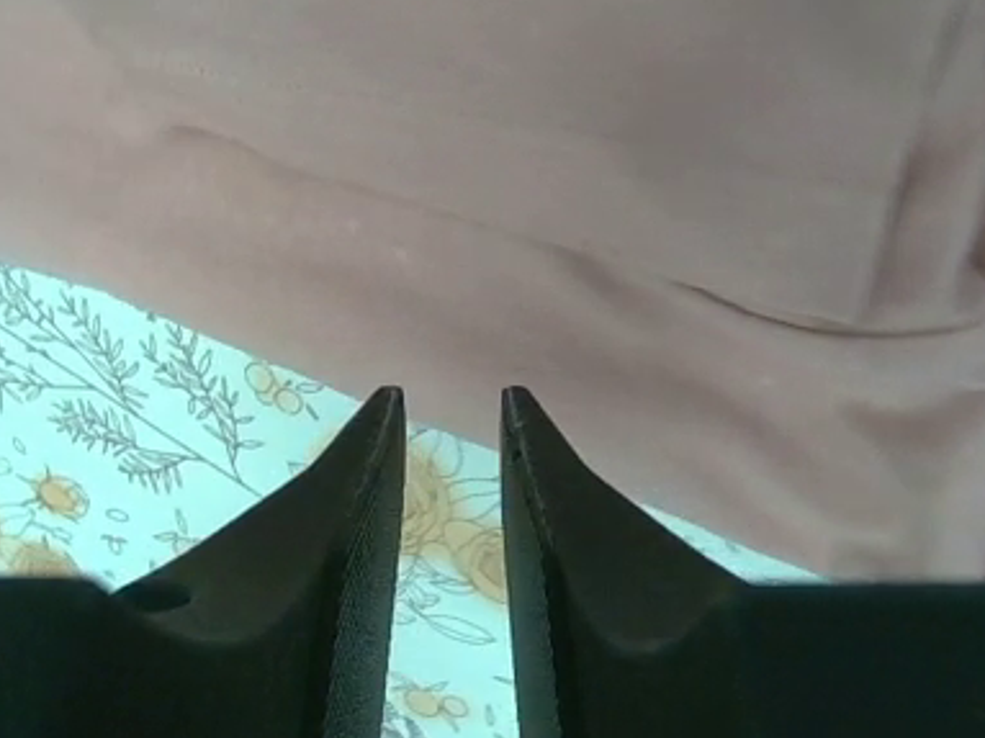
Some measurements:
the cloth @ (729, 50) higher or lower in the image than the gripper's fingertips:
higher
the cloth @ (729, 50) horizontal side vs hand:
right
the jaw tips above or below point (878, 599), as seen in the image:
above
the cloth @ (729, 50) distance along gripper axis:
0.075 m
